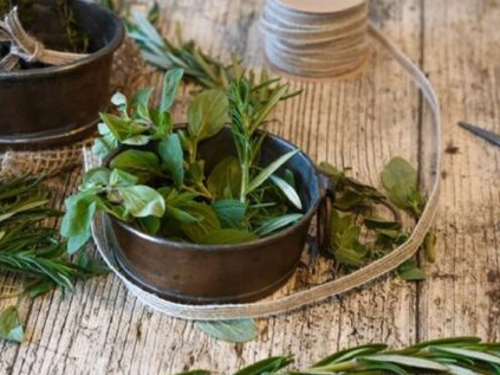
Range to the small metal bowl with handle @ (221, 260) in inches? 30.9 in
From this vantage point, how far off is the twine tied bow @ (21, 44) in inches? 34.8 in
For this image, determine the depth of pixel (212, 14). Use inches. 43.1 in
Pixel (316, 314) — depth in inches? 32.1 in
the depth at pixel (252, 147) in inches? 33.2 in
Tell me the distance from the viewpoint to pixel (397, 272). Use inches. 33.0 in
